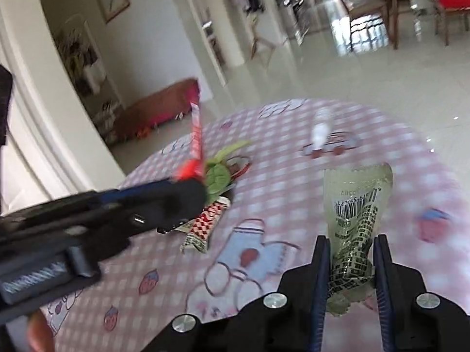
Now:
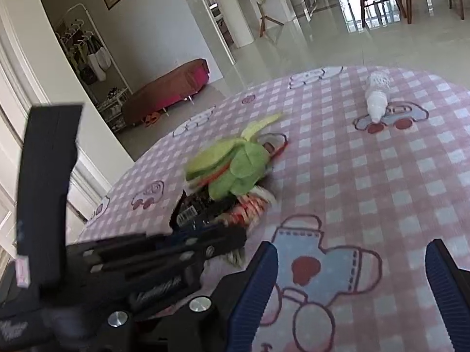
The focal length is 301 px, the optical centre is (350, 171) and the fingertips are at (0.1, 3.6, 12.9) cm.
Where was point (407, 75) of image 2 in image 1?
[353, 109]
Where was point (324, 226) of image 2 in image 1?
[266, 227]
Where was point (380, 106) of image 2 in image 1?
[321, 137]
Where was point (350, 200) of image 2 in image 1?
[288, 209]
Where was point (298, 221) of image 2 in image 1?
[249, 223]
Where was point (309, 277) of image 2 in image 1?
[250, 262]
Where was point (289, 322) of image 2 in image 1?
[232, 293]
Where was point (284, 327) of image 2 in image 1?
[230, 297]
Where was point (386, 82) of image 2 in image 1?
[331, 115]
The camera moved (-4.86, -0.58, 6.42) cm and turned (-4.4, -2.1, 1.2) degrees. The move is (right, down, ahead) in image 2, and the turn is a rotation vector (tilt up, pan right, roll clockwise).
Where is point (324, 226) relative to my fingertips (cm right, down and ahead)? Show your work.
In image 1: (266, 227)
Lens distortion: too large to triangulate
Depth: about 20.9 cm
Right of the camera = (x - centre x) * depth / focal length = (324 - 350) * 20.9 / 301 = -1.8 cm
Down from the camera = (y - centre y) * depth / focal length = (226 - 171) * 20.9 / 301 = 3.8 cm
Offset = (right, down, depth) - fingertips = (-1.8, 3.8, 20.9) - (0.1, 3.6, 12.9) = (-1.9, 0.2, 8.0) cm
Between the fingers? no
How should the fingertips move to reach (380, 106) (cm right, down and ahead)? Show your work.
In image 1: (321, 137)
Lens distortion: small
Corrected for the turn = (321, 137) rotated by (4.4, 2.1, -1.2) degrees = (331, 114)
Parallax in x = 331 - 380 = -49 px
Pixels from centre = 331 - 350 = -19 px
Depth = (focal length * move right - pixels from centre * move ahead) / parallax = (301 * (-4.86) - (-19) * 6.42) / (-49) = (-1462.86 - (-121.98)) / (-49) = -1340.88 / (-49) = 27.4 cm
Right of the camera = (x - centre x) * depth / focal length = (380 - 350) * 27.4 / 301 = 2.7 cm
Down from the camera = (y - centre y) * depth / focal length = (106 - 171) * 27.4 / 301 = -5.9 cm
Offset = (right, down, depth) - fingertips = (2.7, -5.9, 27.4) - (0.1, 3.6, 12.9) = (2.6, -9.5, 14.5) cm
Between the fingers? no
